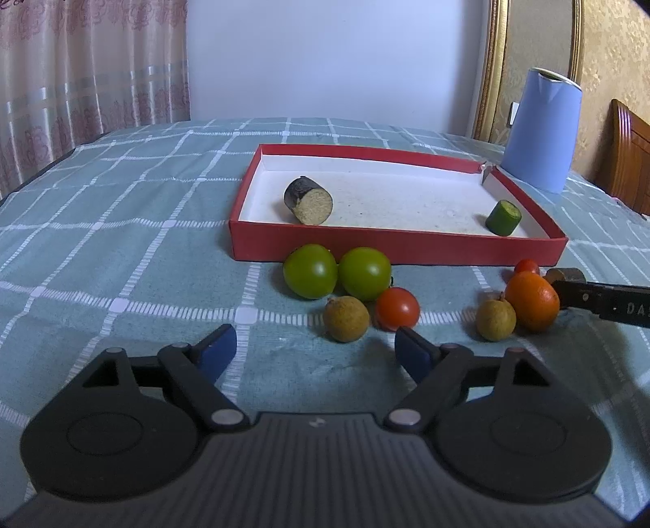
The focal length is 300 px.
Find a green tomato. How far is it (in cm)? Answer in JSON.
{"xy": [310, 268], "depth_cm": 17.8}
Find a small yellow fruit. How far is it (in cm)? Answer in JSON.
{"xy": [346, 318], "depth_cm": 15.5}
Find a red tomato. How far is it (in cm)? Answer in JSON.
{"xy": [396, 308], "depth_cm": 16.6}
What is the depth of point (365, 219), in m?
0.274
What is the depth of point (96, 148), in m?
0.467
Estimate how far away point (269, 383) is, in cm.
14.0
